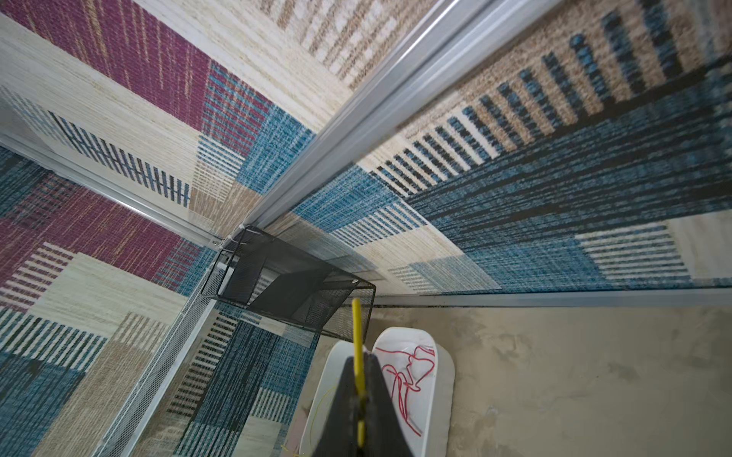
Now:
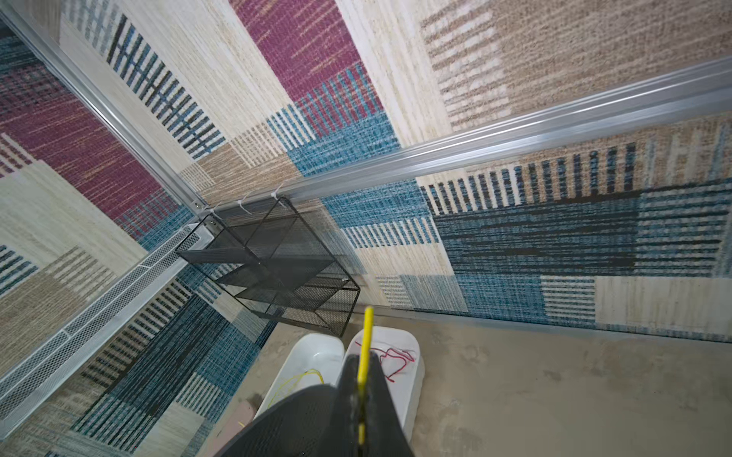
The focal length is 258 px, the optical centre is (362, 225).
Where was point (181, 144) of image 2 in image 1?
[169, 198]
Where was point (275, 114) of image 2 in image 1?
[198, 149]
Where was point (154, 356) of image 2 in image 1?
[221, 383]
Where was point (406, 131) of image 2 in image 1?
[312, 117]
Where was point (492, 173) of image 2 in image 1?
[438, 128]
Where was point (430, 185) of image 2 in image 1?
[378, 167]
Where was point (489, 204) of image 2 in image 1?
[458, 168]
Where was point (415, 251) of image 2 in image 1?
[409, 239]
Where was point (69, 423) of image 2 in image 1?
[171, 450]
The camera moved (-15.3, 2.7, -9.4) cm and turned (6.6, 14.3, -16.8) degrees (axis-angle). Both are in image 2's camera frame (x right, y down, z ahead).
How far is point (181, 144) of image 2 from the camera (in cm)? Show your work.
In image 1: (169, 198)
Lens distortion: small
Without the rotation = (169, 198) rotated by (-6.6, -14.3, 16.8) degrees = (67, 146)
Parallax in x = 67 - 181 = -114 px
Pixels from centre = 67 - 362 = -295 px
Depth = (focal length * move right - pixels from centre * move ahead) / parallax = (258 * (-15.3) - (-295) * (-9.4)) / (-114) = (-3947.4 - 2773) / (-114) = -6720.4 / (-114) = 59.0 cm
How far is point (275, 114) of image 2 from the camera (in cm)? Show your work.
In image 1: (198, 149)
Lens distortion: small
Without the rotation = (198, 149) rotated by (-6.6, -14.3, 16.8) degrees = (132, 107)
Parallax in x = 132 - 275 = -143 px
Pixels from centre = 132 - 362 = -230 px
Depth = (focal length * move right - pixels from centre * move ahead) / parallax = (258 * (-15.3) - (-230) * (-9.4)) / (-143) = (-3947.4 - 2162) / (-143) = -6109.4 / (-143) = 42.7 cm
